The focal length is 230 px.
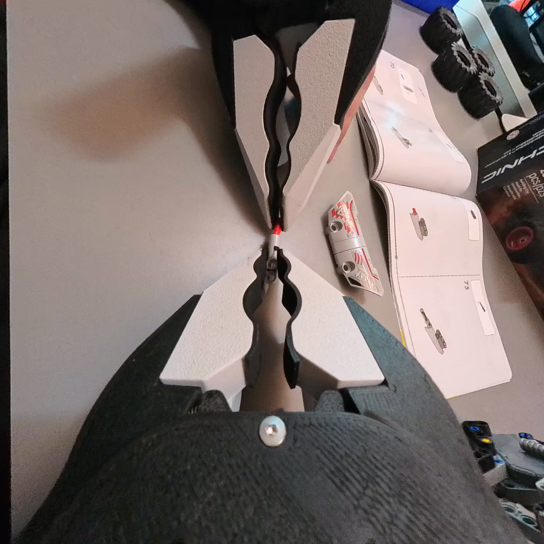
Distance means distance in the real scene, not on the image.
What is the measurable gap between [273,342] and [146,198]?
118mm

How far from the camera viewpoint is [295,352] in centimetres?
7.1

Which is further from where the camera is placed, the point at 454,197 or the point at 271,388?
the point at 454,197

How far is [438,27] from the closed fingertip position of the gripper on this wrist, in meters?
0.439

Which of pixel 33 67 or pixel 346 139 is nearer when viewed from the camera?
pixel 33 67

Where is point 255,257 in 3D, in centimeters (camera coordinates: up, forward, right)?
(0.8, 12.0, -0.9)

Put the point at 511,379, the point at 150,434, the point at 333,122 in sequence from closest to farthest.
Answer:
the point at 150,434
the point at 333,122
the point at 511,379

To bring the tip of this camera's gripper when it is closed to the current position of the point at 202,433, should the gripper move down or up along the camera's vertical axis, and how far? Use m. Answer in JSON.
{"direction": "down", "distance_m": 0.049}

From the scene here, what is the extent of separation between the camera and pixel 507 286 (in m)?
0.256

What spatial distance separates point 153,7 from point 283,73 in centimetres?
14.2

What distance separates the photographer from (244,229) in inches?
6.18

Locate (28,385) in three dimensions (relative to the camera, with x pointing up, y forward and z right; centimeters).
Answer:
(-5.0, 10.0, -10.6)

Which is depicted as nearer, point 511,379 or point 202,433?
point 202,433

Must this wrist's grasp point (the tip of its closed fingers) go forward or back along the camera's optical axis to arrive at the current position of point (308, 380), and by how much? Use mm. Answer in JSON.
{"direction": "back", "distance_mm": 82}

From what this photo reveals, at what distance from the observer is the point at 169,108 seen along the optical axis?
158 mm

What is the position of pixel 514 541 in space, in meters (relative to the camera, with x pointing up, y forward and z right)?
(-0.047, 0.039, 0.042)

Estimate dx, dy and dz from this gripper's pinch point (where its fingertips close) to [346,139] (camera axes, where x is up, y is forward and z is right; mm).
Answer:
(113, 67, 72)

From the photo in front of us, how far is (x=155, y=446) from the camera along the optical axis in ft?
0.155

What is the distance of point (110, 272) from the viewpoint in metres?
0.121

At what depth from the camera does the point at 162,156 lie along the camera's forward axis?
0.148 meters

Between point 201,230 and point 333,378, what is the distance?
0.383 ft

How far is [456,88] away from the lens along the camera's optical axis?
0.326 m

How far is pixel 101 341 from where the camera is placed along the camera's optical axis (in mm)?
113

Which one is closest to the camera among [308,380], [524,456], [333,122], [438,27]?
[308,380]

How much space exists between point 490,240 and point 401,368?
304 mm

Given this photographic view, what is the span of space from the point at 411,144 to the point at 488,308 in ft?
0.598

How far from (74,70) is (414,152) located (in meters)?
0.274
